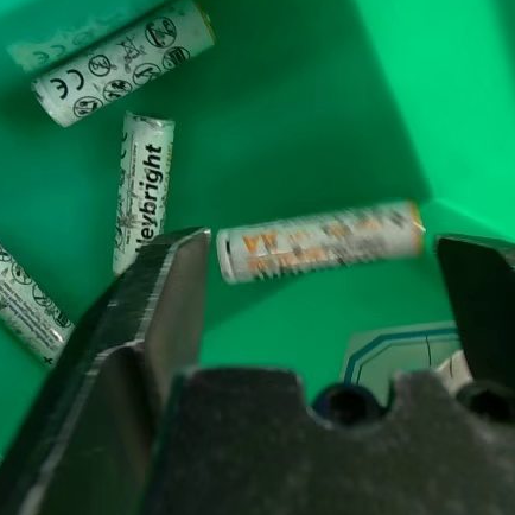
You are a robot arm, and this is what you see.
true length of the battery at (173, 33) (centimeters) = 6
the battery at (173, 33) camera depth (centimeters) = 14
